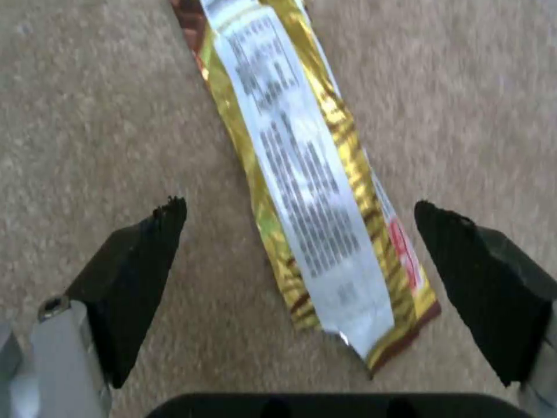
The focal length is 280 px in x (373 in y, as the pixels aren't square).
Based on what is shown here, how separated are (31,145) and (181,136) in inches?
2.48

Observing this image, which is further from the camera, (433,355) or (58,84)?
(433,355)

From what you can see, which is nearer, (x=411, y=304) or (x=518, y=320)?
(x=518, y=320)

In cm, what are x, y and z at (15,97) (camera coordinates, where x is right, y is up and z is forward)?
(-11.6, 3.8, 12.5)

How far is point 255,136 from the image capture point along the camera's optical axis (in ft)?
0.442

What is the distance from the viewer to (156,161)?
0.136 m

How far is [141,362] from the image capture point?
0.122 m

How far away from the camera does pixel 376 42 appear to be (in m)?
0.176

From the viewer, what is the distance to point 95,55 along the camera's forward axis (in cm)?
13.6

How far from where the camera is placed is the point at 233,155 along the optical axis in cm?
14.5

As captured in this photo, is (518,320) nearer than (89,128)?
Yes

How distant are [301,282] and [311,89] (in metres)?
0.068

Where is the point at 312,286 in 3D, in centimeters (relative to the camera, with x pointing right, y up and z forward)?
(1.6, -2.7, 13.4)

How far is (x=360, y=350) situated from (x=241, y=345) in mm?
56

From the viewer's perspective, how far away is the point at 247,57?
13.6cm

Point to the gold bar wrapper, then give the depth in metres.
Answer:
(310, 191), 0.131 metres

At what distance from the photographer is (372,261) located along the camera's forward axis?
13.3cm

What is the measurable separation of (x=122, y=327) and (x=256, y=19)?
0.384ft
